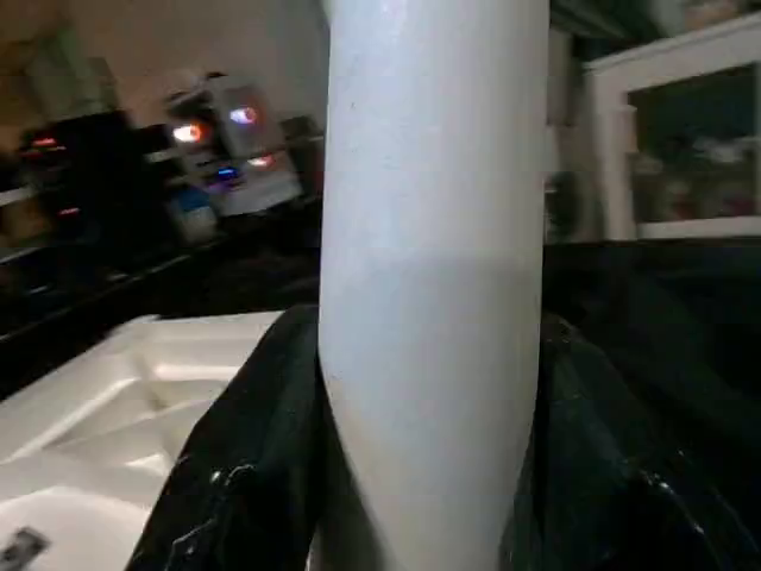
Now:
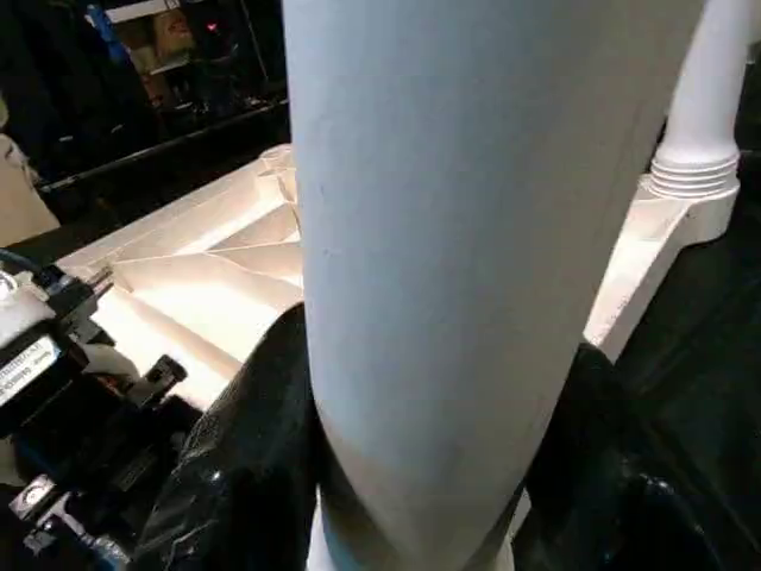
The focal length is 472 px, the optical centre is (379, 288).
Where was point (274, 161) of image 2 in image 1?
[126, 333]
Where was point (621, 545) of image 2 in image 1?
on the gripper
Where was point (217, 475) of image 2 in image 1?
on the gripper
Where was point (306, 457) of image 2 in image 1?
on the gripper
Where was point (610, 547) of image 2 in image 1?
on the gripper
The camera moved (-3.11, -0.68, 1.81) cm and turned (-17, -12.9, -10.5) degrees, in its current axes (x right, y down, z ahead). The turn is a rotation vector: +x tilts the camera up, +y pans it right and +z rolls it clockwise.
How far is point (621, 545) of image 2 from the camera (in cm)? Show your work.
Match in image 1: it moves with the camera, so can't triangulate
Estimated depth ≈ 6.1 cm
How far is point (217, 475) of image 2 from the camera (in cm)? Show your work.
Match in image 1: it moves with the camera, so can't triangulate
Estimated depth ≈ 5.7 cm
